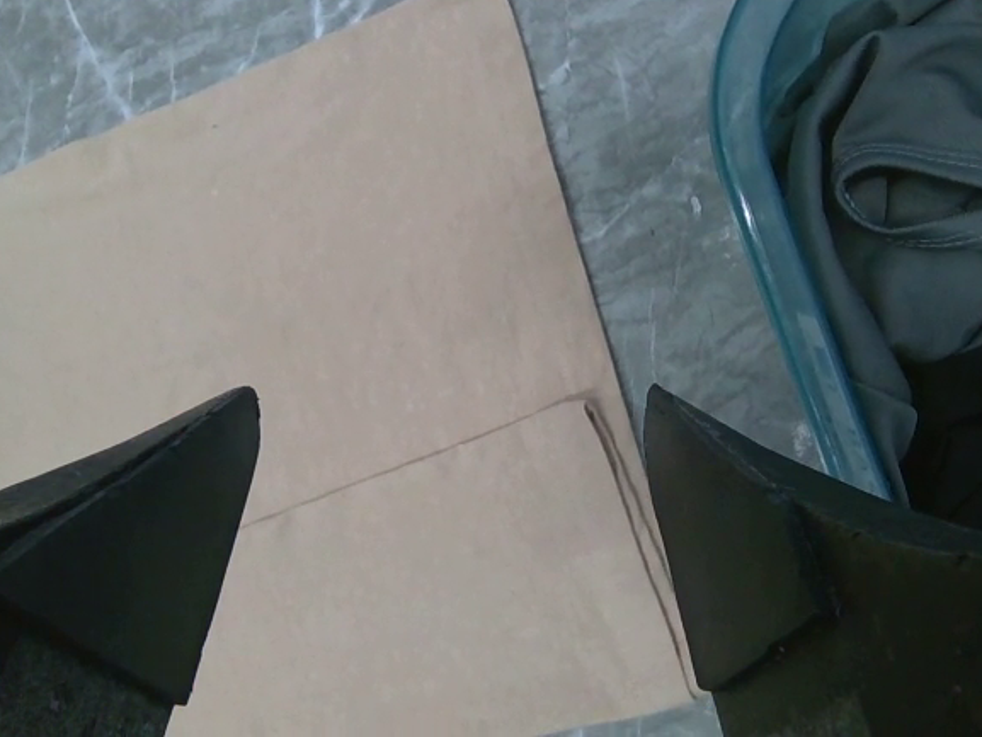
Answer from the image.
For the fingers to line up with the cloth at (890, 174), the hand should shift 14.3 cm to the right.
Looking down the gripper's axis, the fingertips are behind the cloth at (890, 174) by 9.8 cm.
